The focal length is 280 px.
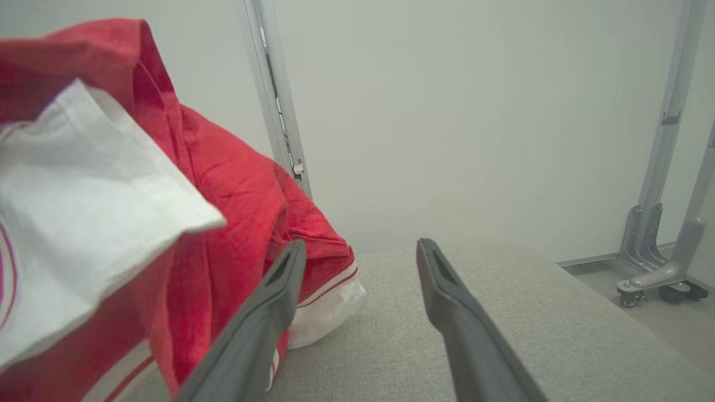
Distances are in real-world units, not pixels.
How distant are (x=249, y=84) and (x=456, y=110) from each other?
1.600ft

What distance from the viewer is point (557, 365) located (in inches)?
9.13

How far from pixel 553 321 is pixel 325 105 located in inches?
23.56

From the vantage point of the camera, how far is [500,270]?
37.9 centimetres

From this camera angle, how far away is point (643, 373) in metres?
0.216

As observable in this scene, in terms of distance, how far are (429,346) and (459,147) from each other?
0.569 meters

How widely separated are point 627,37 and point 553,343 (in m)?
0.808

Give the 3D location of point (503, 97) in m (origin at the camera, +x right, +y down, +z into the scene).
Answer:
(0.355, -0.305, 0.661)

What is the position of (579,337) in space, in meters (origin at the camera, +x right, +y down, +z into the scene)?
(0.214, 0.111, 0.258)

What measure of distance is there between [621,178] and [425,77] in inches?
25.03

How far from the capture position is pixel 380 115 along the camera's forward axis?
0.664 metres

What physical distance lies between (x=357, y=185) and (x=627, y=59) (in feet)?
2.390

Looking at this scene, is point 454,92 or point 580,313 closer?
point 580,313

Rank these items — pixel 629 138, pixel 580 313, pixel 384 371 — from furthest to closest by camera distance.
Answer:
1. pixel 629 138
2. pixel 580 313
3. pixel 384 371

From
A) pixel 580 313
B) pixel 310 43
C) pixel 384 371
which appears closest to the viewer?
pixel 384 371

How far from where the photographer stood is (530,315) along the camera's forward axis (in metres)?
0.291

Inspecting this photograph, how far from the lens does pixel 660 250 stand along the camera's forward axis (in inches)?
31.59

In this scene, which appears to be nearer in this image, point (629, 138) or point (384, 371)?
point (384, 371)

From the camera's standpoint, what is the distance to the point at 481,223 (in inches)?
30.85

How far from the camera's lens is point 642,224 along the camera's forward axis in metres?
0.785

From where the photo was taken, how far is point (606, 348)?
243mm

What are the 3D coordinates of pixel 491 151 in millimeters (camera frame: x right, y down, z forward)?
(346, -184, 709)
